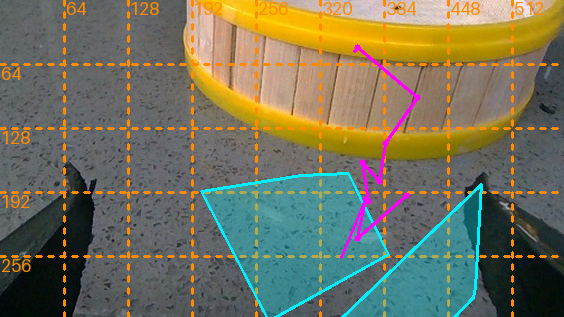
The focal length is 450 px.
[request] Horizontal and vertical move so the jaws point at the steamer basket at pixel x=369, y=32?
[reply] right 48 mm, then up 3 mm
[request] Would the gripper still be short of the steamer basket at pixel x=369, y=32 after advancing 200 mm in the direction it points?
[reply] no
